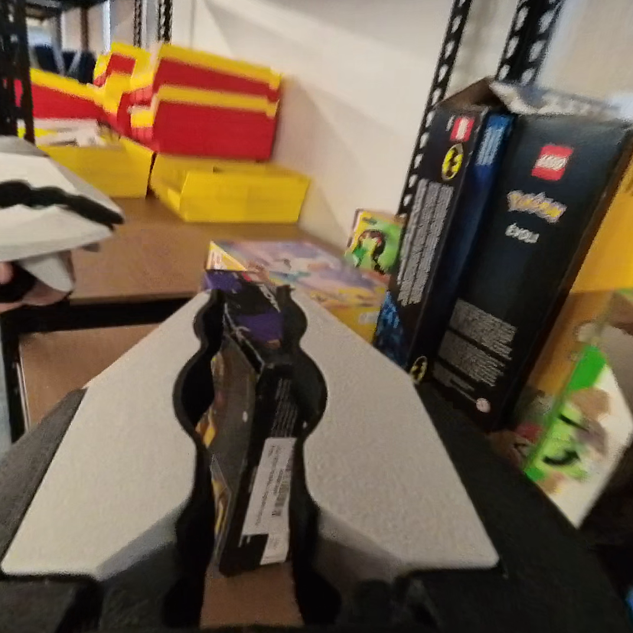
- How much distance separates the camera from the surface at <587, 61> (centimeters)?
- About 60.5 centimeters.
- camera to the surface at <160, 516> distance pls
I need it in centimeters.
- About 6.6 centimeters.
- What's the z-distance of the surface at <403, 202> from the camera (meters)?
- About 0.817 meters.
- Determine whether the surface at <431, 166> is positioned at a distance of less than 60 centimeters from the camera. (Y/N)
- Y.
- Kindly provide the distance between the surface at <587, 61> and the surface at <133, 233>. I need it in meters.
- About 0.685 meters.
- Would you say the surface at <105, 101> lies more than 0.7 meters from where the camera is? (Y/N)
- Y.
